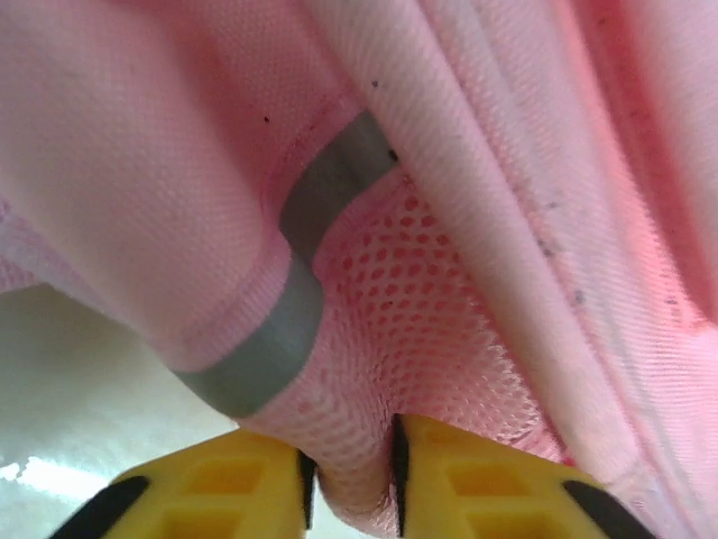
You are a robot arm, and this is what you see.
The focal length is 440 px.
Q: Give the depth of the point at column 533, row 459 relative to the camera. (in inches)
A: 2.7
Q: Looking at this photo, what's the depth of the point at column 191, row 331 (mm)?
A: 62
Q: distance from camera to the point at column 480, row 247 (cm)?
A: 7.5
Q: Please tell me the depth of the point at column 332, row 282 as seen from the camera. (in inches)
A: 3.2
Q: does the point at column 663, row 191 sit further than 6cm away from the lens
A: Yes
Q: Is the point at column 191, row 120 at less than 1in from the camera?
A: No
